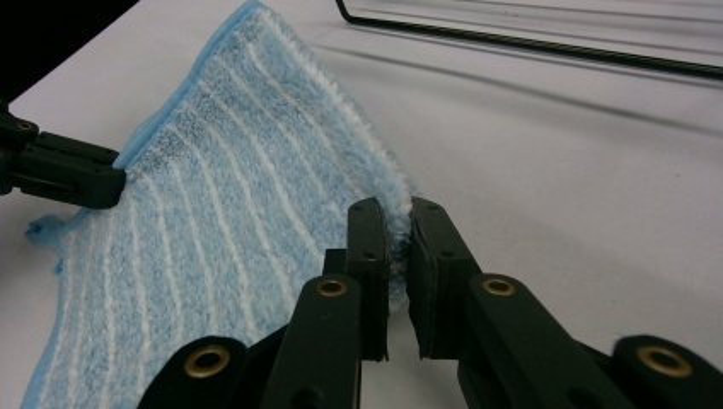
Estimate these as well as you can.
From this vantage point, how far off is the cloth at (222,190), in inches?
approx. 7.3 in

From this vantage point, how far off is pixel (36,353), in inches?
approx. 6.9 in

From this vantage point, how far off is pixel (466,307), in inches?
approx. 2.8 in

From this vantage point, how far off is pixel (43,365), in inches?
approx. 6.6 in

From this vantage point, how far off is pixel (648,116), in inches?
approx. 5.5 in

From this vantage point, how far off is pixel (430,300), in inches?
approx. 3.0 in

